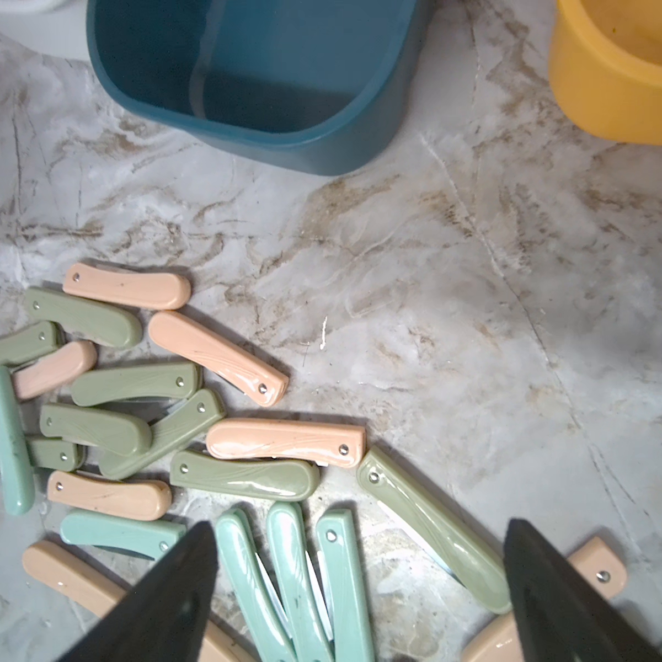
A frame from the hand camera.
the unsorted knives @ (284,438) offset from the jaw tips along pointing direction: 10 cm.
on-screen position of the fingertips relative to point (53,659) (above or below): Above.
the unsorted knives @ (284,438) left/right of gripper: Left.
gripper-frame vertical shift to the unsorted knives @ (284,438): Down 6 cm.
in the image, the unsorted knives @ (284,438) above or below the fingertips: Above.
